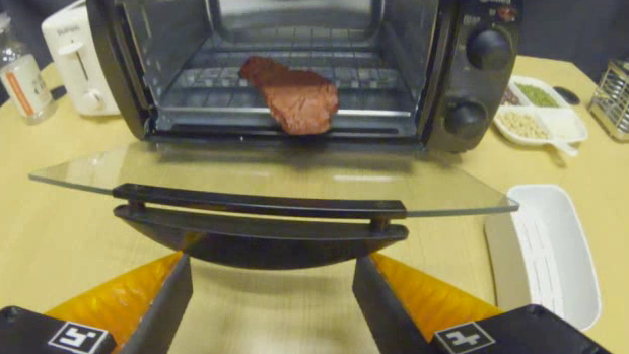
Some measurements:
| the food located at (299, 97) vs the toaster oven located at (306, 56) farther | the toaster oven |
| lens-to-round wooden bench located at (22, 237) distance | 21.7 cm |
| nearer to lens (the spot at pixel (380, 148) / the spot at pixel (485, 245)) | the spot at pixel (485, 245) |
| 3D dist the round wooden bench located at (22, 237) to the spot at pixel (380, 148) | 36.7 cm |
| sensor-to-spot at pixel (3, 211) distance | 23.5 cm |
| true distance the toaster oven located at (306, 56) to the food located at (299, 97) | 14.7 cm |
